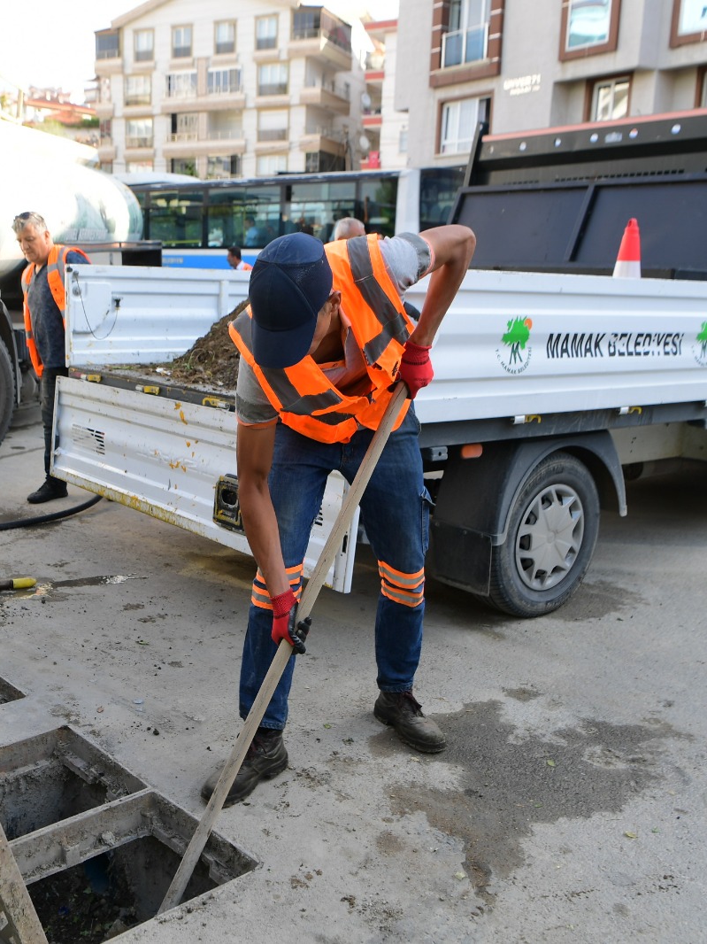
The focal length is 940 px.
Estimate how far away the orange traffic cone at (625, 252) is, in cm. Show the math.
Endpoints: (631, 218), (629, 277)
Actual size ≈ 34.5 cm
Apparent size = √((631 - 629)² + (277 - 218)²) = 59 px
Depth = focal length × actual size / apparent size = 940 × 34.5 / 59 = 549.7 cm
